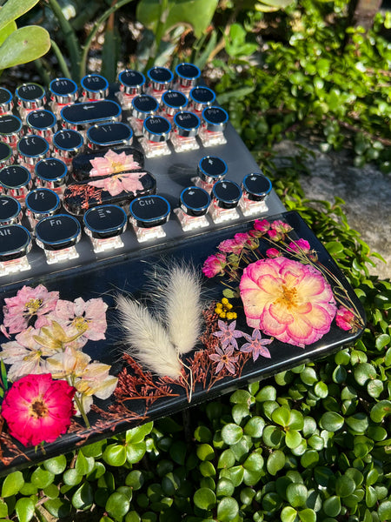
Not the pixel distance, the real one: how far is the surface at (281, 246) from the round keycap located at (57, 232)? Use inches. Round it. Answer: 5
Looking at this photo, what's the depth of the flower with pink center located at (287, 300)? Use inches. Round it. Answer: 15
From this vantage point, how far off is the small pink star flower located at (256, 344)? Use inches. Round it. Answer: 14
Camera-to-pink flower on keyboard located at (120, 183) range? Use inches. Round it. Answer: 16
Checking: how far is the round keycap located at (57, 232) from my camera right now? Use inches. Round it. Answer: 15
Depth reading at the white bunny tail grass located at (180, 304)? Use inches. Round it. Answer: 15
